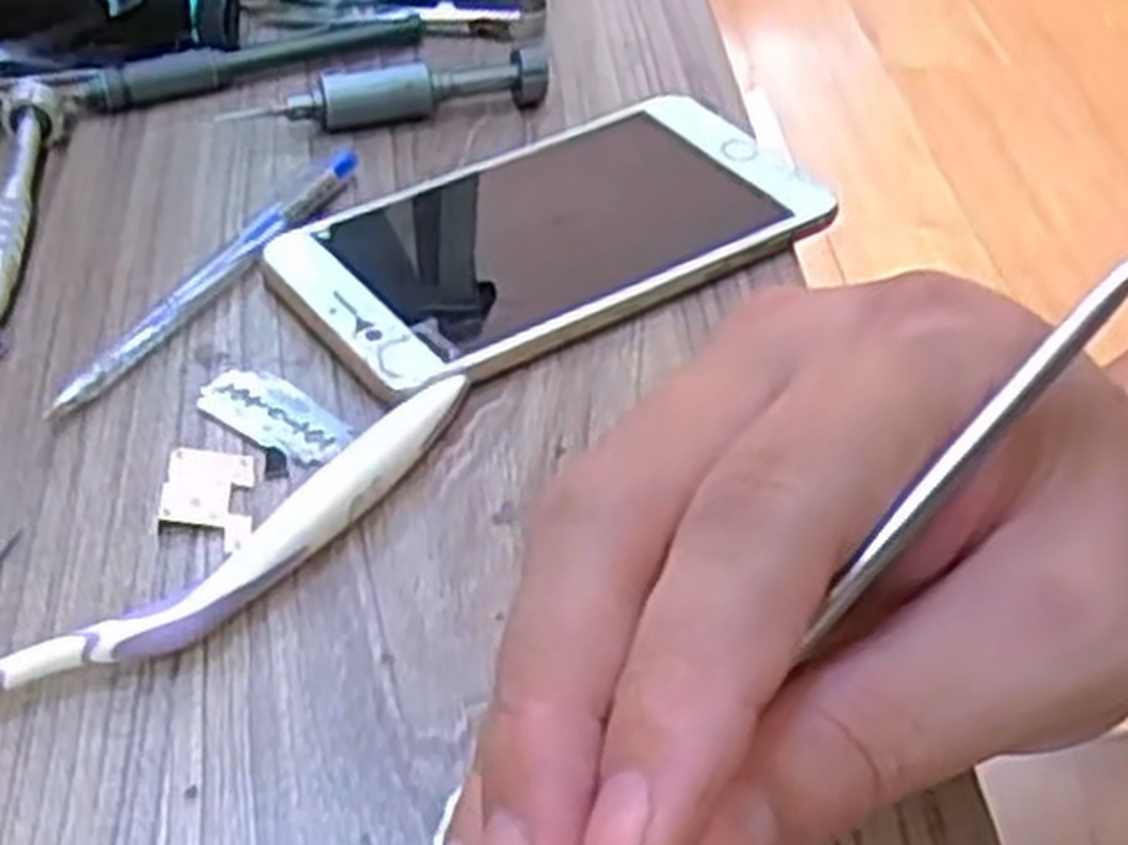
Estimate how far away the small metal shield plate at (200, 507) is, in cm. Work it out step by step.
Opposite edges: (238, 454), (225, 554)
Actual span parallel to the image plane ≈ 2.4 cm
Apparent span = √((238 − 225)² + (554 − 454)²) = 101 px
Focal length ≈ 1300 px
Distance from the camera = focal length × actual span ÷ apparent span = 1300 × 2.4 ÷ 101 = 30.9 cm
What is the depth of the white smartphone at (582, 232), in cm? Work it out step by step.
Opposite edges: (317, 336), (790, 161)
Actual span parallel to the image plane ≈ 14.3 cm
Apparent span = √((790 − 317)² + (336 − 161)²) = 504 px
Distance from the camera = focal length × actual span ÷ apparent span = 1300 × 14.3 ÷ 504 = 36.9 cm
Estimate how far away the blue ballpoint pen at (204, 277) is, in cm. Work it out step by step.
Opposite edges: (47, 418), (357, 157)
Actual span parallel to the image plane ≈ 11.2 cm
Apparent span = √((357 − 47)² + (418 − 157)²) = 405 px
Distance from the camera = focal length × actual span ÷ apparent span = 1300 × 11.2 ÷ 405 = 36.0 cm
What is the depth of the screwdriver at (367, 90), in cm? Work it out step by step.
Opposite edges: (222, 117), (549, 75)
Actual span parallel to the image plane ≈ 10.6 cm
Apparent span = √((549 − 222)² + (117 − 75)²) = 330 px
Distance from the camera = focal length × actual span ÷ apparent span = 1300 × 10.6 ÷ 330 = 41.8 cm
